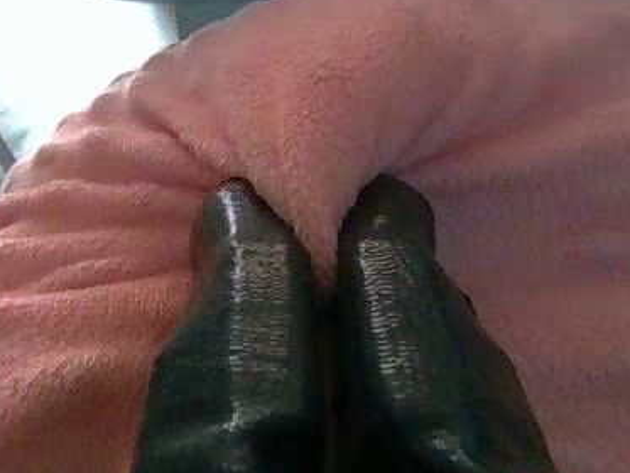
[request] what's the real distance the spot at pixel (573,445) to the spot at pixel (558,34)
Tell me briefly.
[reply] Estimated: 7.1cm.
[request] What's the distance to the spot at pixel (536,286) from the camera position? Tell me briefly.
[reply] Looks like 10.4cm.
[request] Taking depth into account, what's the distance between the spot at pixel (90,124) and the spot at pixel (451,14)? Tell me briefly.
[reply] approx 7.1cm
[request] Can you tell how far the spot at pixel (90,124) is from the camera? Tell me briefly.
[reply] Looks like 13.1cm.
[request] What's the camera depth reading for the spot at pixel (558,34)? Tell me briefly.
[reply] 12.2cm from the camera.
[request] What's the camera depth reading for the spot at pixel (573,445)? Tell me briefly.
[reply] Approximately 8.7cm.
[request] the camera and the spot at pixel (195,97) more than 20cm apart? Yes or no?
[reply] No.
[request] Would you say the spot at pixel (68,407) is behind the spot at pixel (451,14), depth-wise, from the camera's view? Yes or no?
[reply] No.
